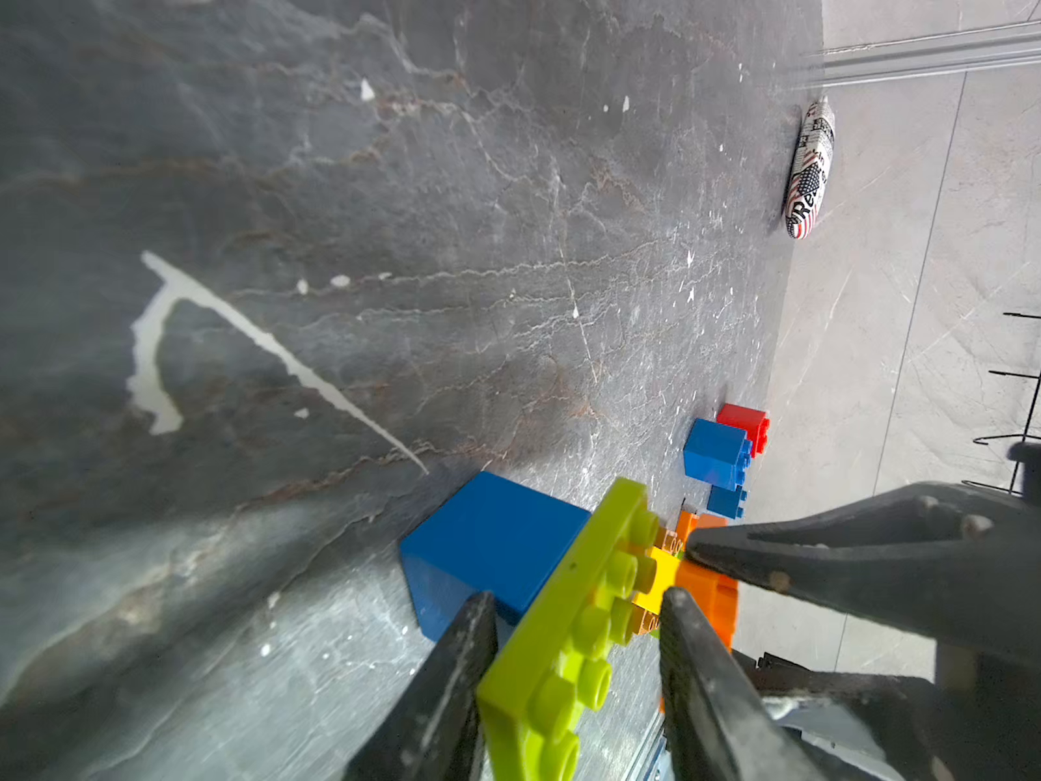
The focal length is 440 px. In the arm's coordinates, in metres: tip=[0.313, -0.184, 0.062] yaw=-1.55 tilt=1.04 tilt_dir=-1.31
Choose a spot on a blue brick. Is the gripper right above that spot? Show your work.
Blue brick: at (494, 541)
Where the gripper would land: (576, 620)
Gap right in the image ≈ 0.003 m
Gap up in the image ≈ 0.008 m
Image right, in the arm's axes = (cos(yaw), sin(yaw)) = (cos(-1.55), sin(-1.55)) = (0.021, -1.000)
Image up, in the arm's axes = (-sin(yaw), cos(yaw)) = (1.000, 0.021)
Move = gap right × image right + gap up × image up = 0.003 × (0.021, -1.000) + 0.008 × (1.000, 0.021) = (0.008, -0.003) m
Goal = tip + move = (0.313, -0.184) + (0.008, -0.003) = (0.321, -0.187) m
Length of the move = √(0.008² + (-0.003)²) = 0.009 m
Lined up (within 0.02 m)? 0.009 < 0.02, so yes
